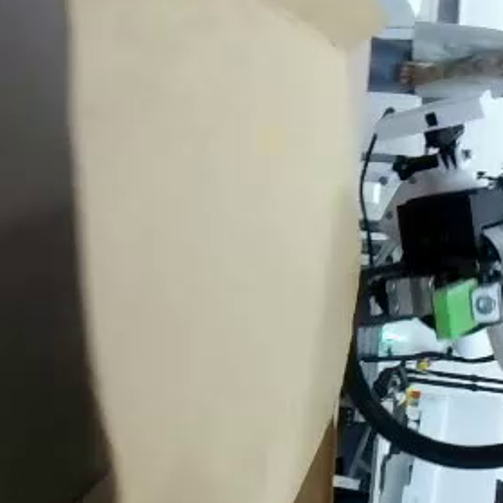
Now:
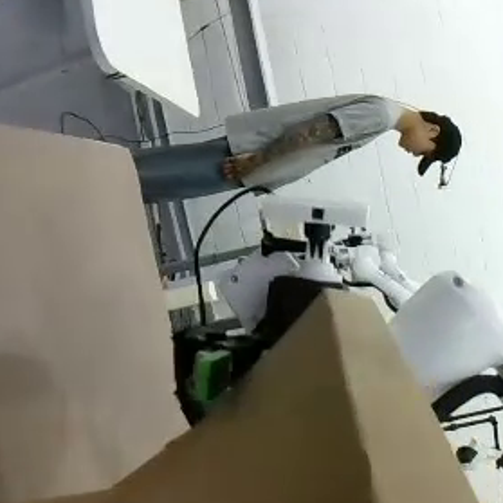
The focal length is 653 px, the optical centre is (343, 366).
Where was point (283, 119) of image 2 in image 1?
[473, 42]
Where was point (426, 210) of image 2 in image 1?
out of view
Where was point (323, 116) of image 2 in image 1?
out of view
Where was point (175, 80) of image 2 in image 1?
out of view
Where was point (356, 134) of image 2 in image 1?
out of view
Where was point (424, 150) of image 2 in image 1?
out of view
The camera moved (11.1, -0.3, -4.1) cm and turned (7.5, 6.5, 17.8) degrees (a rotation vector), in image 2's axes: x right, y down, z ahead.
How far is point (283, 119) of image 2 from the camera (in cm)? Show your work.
In image 1: (473, 42)
Lens distortion: too large to triangulate
Depth by eye ≈ 232.0 cm
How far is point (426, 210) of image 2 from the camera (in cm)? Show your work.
In image 1: out of view, so can't triangulate
Depth by eye ≈ 385.9 cm
